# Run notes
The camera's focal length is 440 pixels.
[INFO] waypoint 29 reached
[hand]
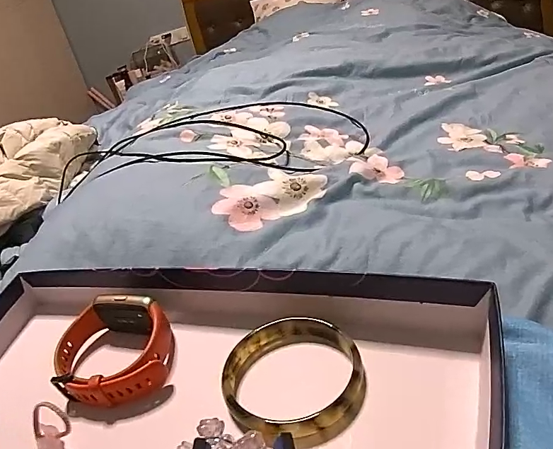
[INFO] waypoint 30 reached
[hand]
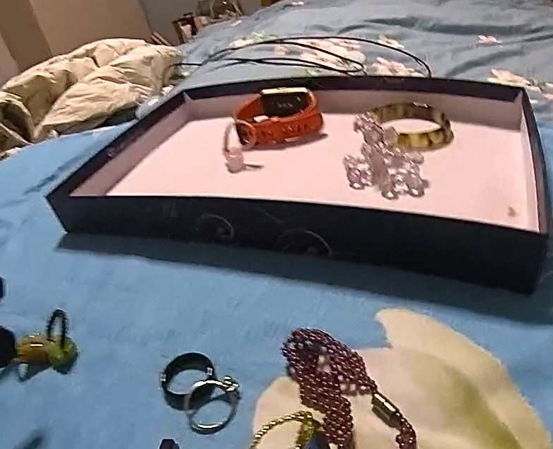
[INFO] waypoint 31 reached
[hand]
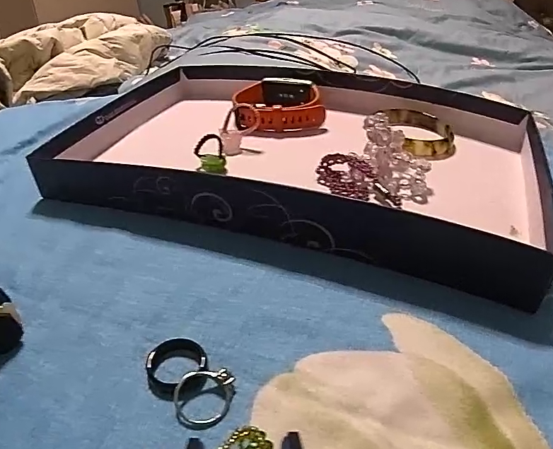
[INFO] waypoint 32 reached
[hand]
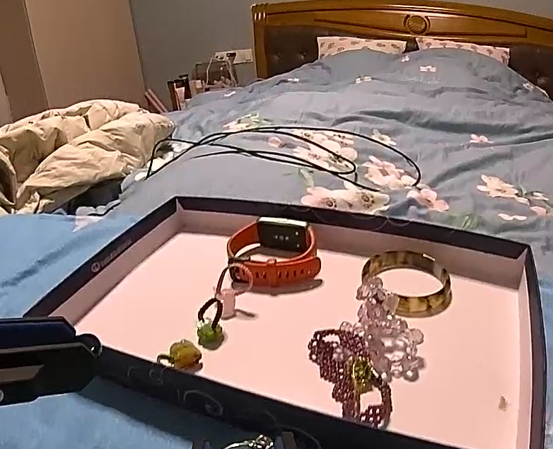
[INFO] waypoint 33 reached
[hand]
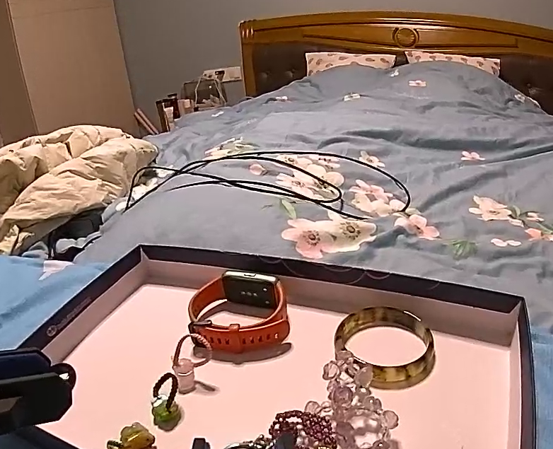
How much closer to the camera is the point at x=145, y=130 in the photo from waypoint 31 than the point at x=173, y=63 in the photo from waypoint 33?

92.3 in

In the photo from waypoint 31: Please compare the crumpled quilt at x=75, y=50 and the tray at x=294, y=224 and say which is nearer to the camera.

The tray

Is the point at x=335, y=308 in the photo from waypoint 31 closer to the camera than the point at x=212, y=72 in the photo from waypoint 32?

Yep

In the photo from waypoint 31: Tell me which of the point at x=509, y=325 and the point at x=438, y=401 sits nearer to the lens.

The point at x=438, y=401

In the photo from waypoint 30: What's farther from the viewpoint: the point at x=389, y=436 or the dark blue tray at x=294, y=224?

The dark blue tray at x=294, y=224

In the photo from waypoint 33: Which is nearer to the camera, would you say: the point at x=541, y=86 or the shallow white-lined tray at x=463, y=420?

The shallow white-lined tray at x=463, y=420

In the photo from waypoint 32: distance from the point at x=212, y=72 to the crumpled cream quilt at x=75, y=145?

74.2 in

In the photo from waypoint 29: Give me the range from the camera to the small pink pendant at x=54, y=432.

6.9 in

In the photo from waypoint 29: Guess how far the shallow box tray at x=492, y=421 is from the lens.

5.0 in

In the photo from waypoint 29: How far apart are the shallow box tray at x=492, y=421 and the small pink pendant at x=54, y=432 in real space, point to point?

7.8 in

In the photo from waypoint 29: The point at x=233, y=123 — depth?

27.7 in

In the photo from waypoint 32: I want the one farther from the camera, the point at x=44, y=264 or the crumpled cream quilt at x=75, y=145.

The crumpled cream quilt at x=75, y=145

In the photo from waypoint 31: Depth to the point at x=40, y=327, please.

6.5 in

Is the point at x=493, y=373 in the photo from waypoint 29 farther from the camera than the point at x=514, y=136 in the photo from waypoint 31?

Nope

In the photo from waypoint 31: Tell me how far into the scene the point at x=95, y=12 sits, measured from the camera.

94.9 in

